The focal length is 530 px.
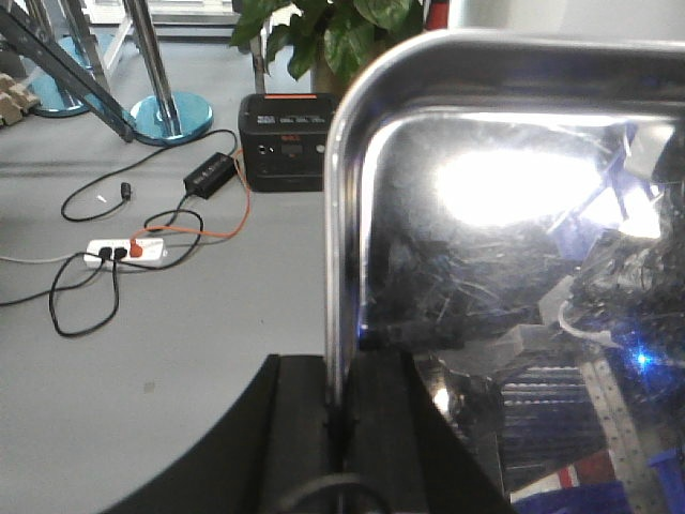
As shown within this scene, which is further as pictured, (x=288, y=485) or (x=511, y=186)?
(x=511, y=186)

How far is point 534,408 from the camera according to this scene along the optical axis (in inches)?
6.78

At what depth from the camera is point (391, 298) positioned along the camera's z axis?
15.0 cm

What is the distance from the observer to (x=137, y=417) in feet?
4.112

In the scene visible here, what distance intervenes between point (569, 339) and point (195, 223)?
1.642 metres

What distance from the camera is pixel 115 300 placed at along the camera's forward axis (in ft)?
4.874

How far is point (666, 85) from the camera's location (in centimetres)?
13.9

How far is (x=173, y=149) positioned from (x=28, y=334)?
0.846 metres

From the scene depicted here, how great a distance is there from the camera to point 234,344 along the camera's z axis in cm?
138.6

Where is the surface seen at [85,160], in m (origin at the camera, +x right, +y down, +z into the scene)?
(-0.925, -0.296, 1.986)

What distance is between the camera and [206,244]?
1645 mm

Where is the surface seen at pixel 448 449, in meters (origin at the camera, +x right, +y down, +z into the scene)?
(0.018, 0.032, 0.082)

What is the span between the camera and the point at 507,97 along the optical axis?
0.139 metres

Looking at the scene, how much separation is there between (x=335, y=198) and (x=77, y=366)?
1.394 metres

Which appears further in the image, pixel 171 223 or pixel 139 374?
pixel 171 223

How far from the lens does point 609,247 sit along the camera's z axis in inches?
6.29

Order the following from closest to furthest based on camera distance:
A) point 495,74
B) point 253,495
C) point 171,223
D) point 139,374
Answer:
1. point 253,495
2. point 495,74
3. point 139,374
4. point 171,223

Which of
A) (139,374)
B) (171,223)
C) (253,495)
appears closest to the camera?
(253,495)

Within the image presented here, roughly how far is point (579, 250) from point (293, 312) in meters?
1.390

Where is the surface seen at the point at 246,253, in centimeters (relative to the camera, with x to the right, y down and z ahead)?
(-26.5, 4.6, 164.2)

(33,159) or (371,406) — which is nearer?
(371,406)

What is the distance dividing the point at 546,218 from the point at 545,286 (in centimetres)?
2.0

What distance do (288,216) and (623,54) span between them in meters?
1.698
